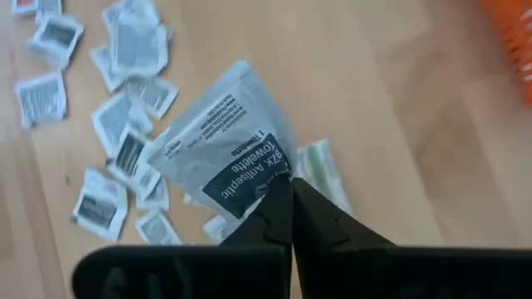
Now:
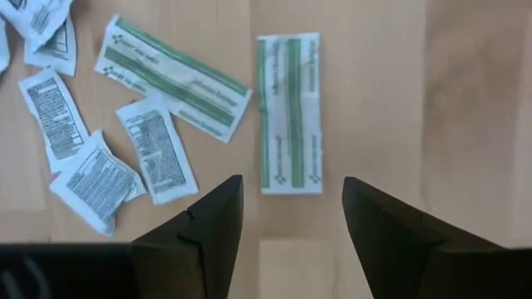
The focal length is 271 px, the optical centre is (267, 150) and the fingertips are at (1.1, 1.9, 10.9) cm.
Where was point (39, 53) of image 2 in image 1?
[147, 201]
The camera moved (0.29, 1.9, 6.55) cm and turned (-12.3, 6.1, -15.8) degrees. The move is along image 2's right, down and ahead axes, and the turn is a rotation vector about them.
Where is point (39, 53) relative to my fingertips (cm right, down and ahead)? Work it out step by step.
In image 1: (147, 201)
Lens distortion: small
With the camera's turn undone = (147, 201) rotated by (12.3, -6.1, 15.8) degrees = (110, 104)
Shift in x = 110 − 39 = 71 px
Pixels from centre = 110 − 267 = -157 px
Depth = (focal length × move right − pixels from centre × move ahead) ÷ shift = (271 × 0.29 − (-157) × 6.55) ÷ 71 = (78.59 − (-1028.35)) ÷ 71 = 1106.94 ÷ 71 = 15.6 cm
Right of the camera ≈ -13.3 cm
Down from the camera ≈ -5.6 cm
Offset = (right, down, depth) − fingertips = (-13.3, -5.6, 15.6) − (1.1, 1.9, 10.9) = (-14.4, -7.5, 4.7) cm
Between the fingers? no
